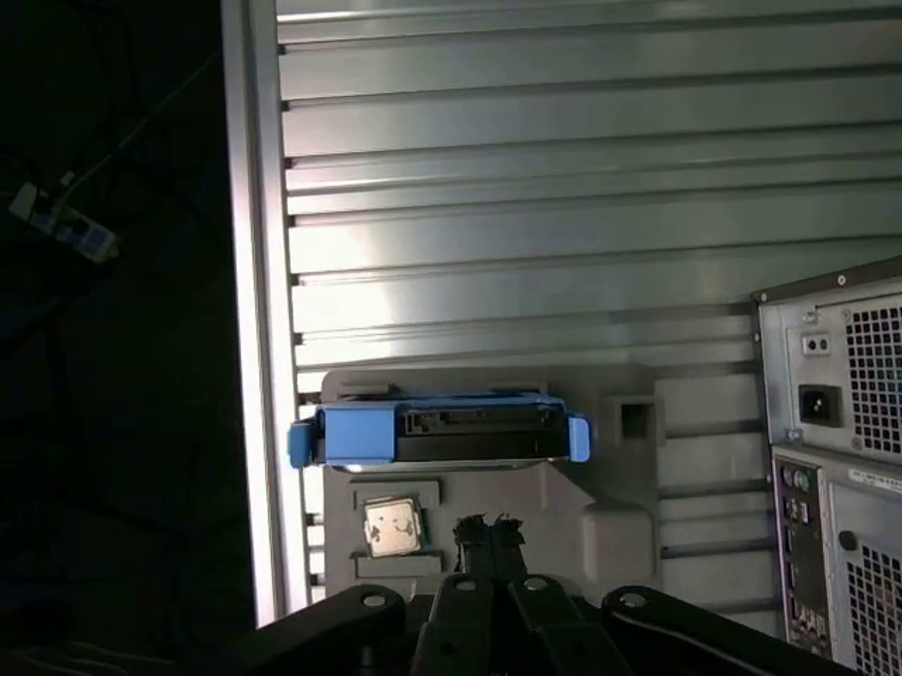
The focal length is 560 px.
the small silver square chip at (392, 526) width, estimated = 4 centimeters
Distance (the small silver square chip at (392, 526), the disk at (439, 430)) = 16 centimeters
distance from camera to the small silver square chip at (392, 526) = 34 centimeters
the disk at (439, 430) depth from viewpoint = 21 centimeters
